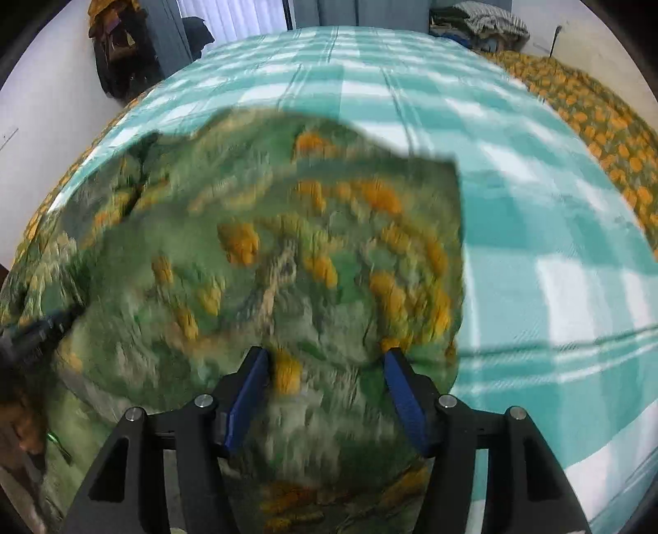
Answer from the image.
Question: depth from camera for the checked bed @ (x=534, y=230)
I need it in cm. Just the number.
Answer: 17

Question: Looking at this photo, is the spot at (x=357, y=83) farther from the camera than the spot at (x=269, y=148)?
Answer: yep

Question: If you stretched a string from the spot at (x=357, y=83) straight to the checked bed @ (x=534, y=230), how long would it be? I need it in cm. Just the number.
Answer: 36

